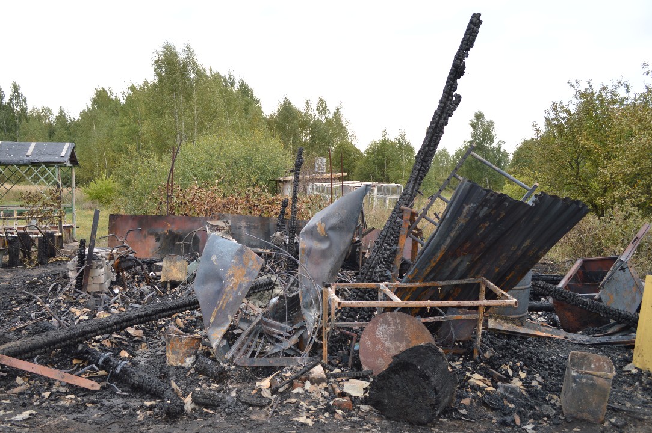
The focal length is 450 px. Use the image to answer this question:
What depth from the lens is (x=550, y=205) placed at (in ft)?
15.5

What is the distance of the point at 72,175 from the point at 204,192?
19.8 ft

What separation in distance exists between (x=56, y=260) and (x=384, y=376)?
11205mm

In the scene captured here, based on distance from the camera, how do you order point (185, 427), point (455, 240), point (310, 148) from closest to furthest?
point (185, 427), point (455, 240), point (310, 148)

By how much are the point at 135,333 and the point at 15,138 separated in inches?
2007

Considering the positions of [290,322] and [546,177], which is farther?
[546,177]

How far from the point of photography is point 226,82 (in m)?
49.9

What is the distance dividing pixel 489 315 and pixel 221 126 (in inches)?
1095

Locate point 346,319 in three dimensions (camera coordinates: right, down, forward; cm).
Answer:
(25, 127, 559)

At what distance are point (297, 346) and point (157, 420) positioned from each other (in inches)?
73.6

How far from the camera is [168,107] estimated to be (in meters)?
30.8

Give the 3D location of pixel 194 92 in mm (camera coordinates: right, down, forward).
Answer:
(-9042, -8518, 30694)

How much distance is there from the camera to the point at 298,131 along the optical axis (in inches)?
1632

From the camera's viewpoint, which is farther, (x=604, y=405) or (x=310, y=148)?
(x=310, y=148)

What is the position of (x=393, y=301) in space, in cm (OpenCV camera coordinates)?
(70, 88, 472)

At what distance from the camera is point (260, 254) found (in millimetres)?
9300

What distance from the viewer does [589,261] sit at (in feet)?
28.6

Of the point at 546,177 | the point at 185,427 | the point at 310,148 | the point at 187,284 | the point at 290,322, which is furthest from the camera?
the point at 310,148

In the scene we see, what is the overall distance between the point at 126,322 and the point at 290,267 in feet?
9.76

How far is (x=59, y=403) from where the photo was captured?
437cm

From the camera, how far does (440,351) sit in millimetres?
4338

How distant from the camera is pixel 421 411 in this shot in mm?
4046

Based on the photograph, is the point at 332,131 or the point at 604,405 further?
the point at 332,131
